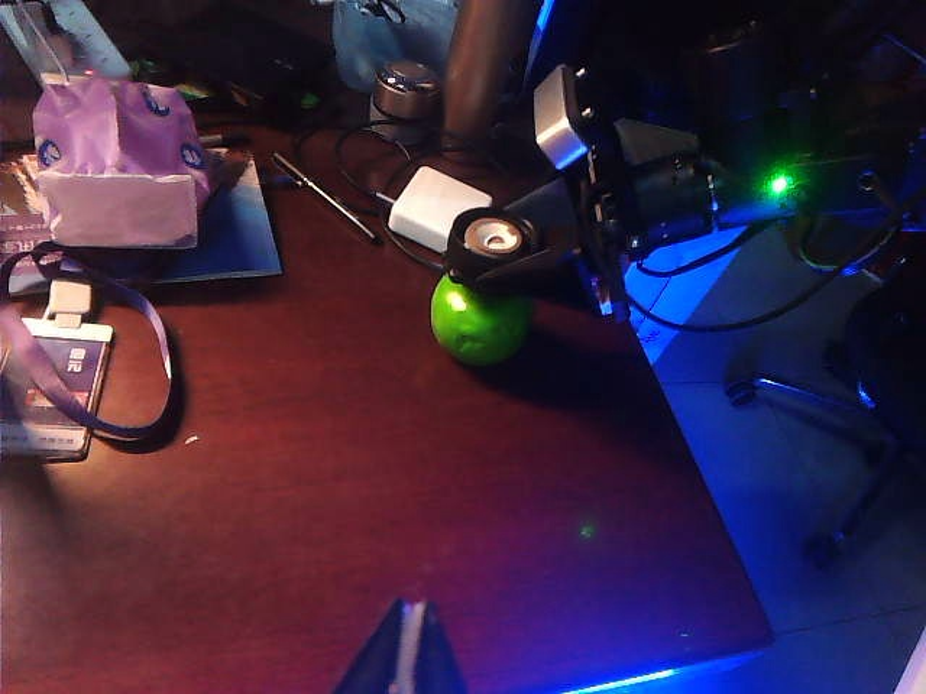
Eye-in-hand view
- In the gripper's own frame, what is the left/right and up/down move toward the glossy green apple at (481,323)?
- Right by 10 mm and down by 142 mm
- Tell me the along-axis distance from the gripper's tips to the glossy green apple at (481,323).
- Approx. 374 mm
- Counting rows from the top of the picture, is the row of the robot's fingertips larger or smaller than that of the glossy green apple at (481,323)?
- Larger
